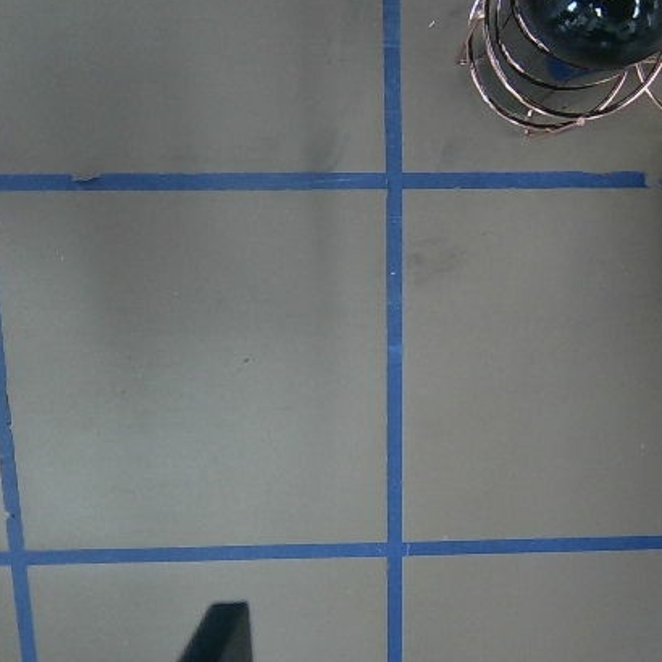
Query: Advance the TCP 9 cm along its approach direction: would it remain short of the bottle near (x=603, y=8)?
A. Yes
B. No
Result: A. Yes
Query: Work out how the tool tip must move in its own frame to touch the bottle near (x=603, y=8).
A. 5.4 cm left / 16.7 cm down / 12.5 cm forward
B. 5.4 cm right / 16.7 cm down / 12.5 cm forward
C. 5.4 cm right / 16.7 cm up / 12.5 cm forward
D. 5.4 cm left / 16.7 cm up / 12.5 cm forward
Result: C. 5.4 cm right / 16.7 cm up / 12.5 cm forward
